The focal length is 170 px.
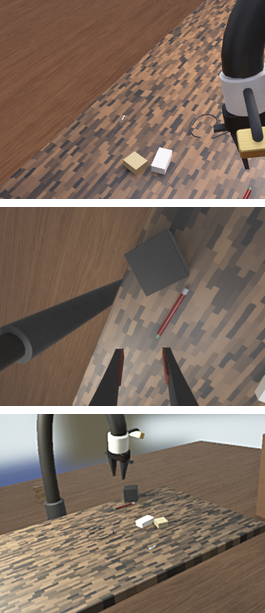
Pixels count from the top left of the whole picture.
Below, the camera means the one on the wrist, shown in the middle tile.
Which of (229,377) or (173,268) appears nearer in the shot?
(173,268)

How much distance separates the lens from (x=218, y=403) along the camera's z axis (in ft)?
0.978

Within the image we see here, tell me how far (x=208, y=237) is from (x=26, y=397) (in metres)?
2.466

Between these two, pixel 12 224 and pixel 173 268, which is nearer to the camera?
pixel 173 268

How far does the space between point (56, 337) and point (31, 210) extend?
127.7 cm

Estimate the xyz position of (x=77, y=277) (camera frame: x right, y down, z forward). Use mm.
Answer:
(-407, -219, 1367)

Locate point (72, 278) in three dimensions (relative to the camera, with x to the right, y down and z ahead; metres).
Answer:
(-0.452, -0.218, 1.384)

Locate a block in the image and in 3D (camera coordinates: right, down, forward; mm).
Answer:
(157, 262), at (30, -52, 203)

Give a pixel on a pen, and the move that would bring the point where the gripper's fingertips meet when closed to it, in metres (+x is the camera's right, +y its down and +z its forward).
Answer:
(172, 312), offset (0.052, -0.035, 0.100)

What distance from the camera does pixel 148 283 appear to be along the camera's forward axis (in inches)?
8.43

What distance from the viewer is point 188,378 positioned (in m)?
0.303

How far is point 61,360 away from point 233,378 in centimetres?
168.4

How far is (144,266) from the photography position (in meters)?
0.210

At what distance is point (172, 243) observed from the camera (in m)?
0.192

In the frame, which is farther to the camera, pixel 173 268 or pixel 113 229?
pixel 113 229

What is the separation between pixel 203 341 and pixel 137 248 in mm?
179

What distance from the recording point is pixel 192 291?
25.6cm

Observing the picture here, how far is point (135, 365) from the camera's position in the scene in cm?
33.1

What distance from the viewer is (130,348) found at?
1.059 ft
